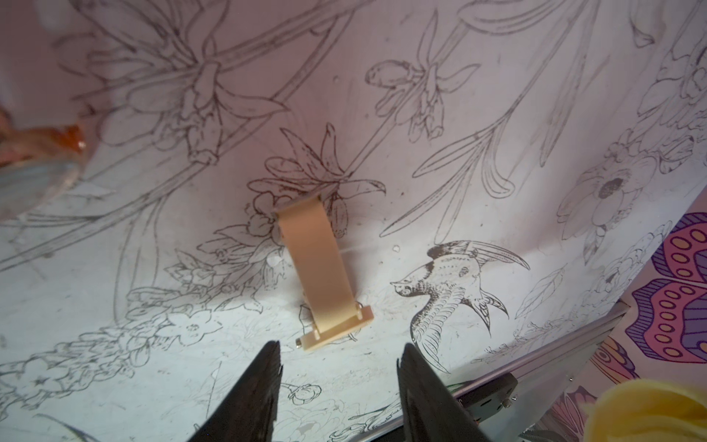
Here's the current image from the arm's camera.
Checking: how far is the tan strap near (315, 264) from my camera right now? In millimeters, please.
Estimated at 80 mm.
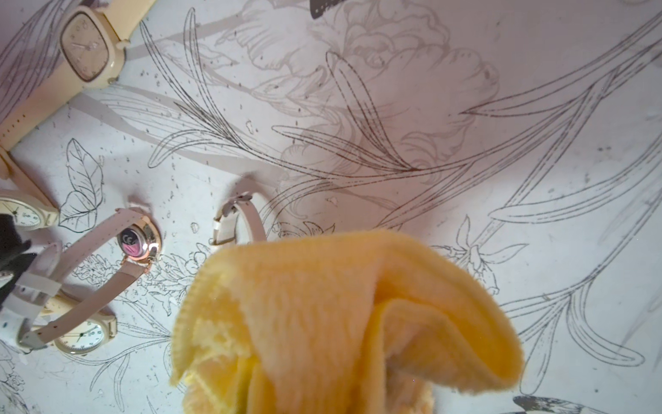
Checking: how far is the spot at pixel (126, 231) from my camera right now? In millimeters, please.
Estimated at 170 mm.
